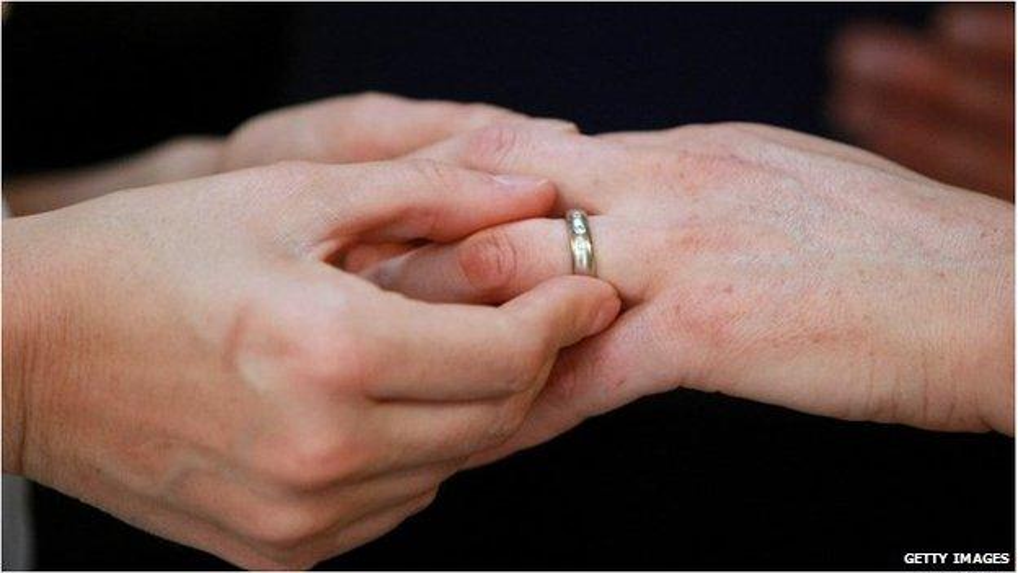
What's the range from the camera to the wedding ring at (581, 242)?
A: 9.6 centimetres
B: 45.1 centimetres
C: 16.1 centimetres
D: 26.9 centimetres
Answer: B
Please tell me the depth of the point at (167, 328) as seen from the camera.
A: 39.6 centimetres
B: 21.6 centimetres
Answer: A
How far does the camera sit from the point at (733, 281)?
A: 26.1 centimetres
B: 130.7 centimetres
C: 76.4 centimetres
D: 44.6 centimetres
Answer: D
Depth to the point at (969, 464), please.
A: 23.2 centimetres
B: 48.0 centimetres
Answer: B
